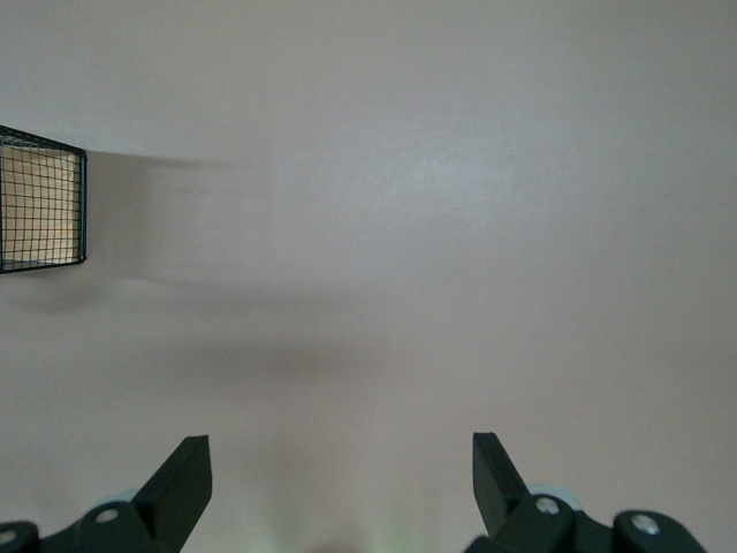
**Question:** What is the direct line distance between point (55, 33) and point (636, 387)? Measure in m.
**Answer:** 0.962

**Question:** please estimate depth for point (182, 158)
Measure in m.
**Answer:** 0.619

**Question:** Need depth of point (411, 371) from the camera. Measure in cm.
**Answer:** 65.7

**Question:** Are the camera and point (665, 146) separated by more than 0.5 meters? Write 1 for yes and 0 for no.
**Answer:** 1

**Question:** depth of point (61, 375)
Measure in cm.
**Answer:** 65.6

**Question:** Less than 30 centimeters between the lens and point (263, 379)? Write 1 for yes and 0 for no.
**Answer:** 0

